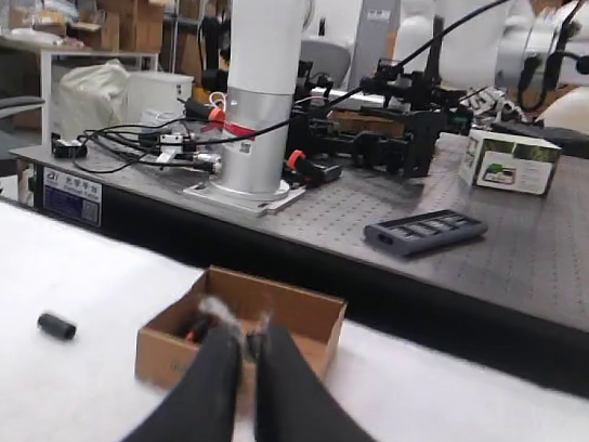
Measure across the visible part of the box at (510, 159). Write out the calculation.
True span ~ 9.9 cm
Endpoints: (506, 189), (514, 136)
Apparent span = sqrt((514 - 506)**2 + (189 - 136)**2) = 54 px
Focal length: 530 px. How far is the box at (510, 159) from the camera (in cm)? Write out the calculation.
Depth = focal length * true span / apparent span = 530 * 9.9 / 54 = 97.2 cm
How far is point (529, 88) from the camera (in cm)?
63.4
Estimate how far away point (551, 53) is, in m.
0.606
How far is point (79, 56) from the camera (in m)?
3.499
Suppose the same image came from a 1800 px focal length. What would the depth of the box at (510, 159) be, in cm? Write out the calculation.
Depth = focal length * true span / apparent span = 1800 * 9.9 / 54 = 330.0 cm
